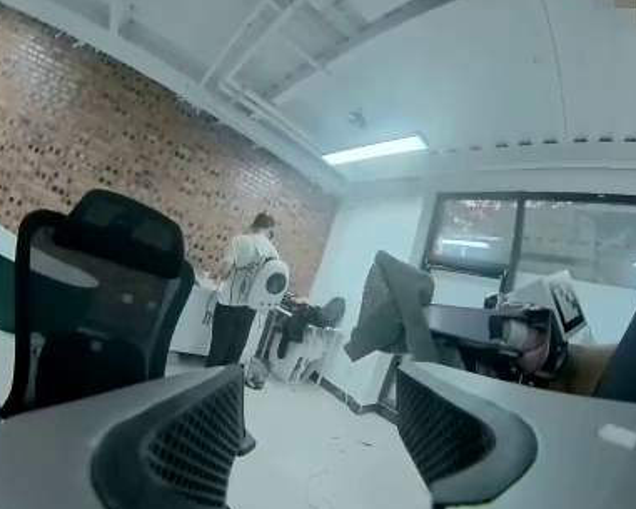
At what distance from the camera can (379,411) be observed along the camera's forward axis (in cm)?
252.4

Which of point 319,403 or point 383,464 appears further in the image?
point 319,403

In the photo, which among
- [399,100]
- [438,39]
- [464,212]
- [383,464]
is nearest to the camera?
[438,39]

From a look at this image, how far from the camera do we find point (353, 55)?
5.044 ft

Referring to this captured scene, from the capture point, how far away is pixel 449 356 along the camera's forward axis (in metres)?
0.185

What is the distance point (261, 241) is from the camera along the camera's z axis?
2053 mm

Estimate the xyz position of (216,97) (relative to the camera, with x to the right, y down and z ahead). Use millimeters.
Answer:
(-1102, -1683, 2337)

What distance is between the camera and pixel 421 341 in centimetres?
18.0

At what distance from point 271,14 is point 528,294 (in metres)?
2.249

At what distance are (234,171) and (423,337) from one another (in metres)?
2.885

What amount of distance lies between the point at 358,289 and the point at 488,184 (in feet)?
6.348

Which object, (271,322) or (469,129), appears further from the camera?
(271,322)

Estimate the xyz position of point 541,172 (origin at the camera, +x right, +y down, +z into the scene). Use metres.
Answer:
(2.196, -0.793, 1.910)

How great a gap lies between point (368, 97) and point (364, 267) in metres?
1.891

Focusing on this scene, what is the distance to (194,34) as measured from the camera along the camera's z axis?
5.782 feet

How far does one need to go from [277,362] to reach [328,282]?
4.040 ft

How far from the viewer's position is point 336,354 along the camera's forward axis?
2.876m

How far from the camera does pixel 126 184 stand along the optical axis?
1996 mm

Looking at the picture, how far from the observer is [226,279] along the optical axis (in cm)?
196.2

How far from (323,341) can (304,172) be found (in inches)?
84.18

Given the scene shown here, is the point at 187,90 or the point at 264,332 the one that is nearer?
the point at 187,90

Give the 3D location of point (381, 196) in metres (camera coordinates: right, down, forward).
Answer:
(0.831, -0.767, 3.189)

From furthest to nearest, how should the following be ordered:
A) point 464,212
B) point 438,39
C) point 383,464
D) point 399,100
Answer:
point 464,212 → point 399,100 → point 383,464 → point 438,39
